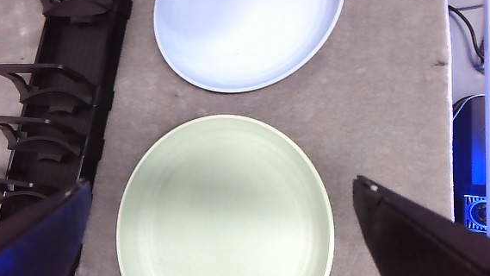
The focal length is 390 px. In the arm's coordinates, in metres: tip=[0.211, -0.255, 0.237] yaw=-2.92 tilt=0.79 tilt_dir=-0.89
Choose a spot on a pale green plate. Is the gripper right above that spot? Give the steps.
Pale green plate: at (225, 225)
Going straight down, the gripper lands at: (335, 223)
Gap right in the picture ≈ -0.097 m
Gap up in the picture ≈ 0.001 m
Picture right, in the arm's axes = (cos(yaw), sin(yaw)) = (cos(-2.92), sin(-2.92)) = (-0.976, -0.220)
Picture up, in the arm's axes = (-sin(yaw), cos(yaw)) = (0.220, -0.976)
Move = gap right · picture right + gap up · picture up = -0.097 · (-0.976, -0.220) + 0.001 · (0.220, -0.976) = (0.095, 0.020) m
Goal = tip + move = (0.211, -0.255) + (0.095, 0.020) = (0.306, -0.235) m
Length of the move = √(0.095² + 0.020²) = 0.097 m
Lined up (within 0.02 m)? 0.097 ≥ 0.02, so no
